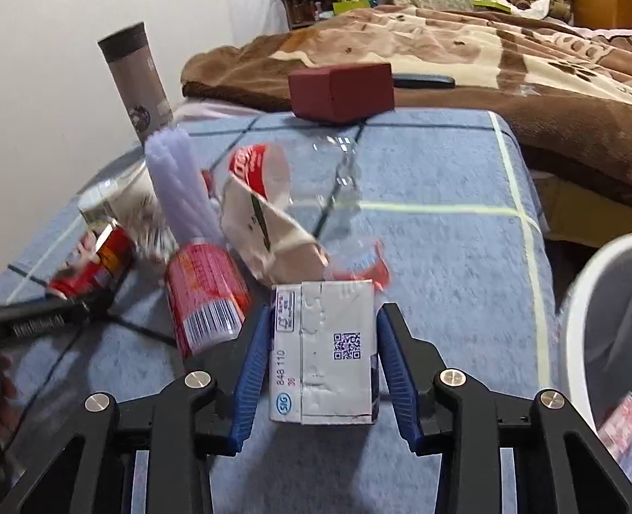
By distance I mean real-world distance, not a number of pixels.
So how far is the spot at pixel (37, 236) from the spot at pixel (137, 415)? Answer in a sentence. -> The spot at pixel (137, 415) lies at a distance from the spot at pixel (37, 236) of about 0.462 metres.
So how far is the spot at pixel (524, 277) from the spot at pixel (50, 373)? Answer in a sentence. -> The spot at pixel (50, 373) lies at a distance from the spot at pixel (524, 277) of about 0.353 metres.
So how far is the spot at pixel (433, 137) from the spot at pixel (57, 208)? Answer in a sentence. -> The spot at pixel (57, 208) lies at a distance from the spot at pixel (433, 137) of about 1.233 metres.
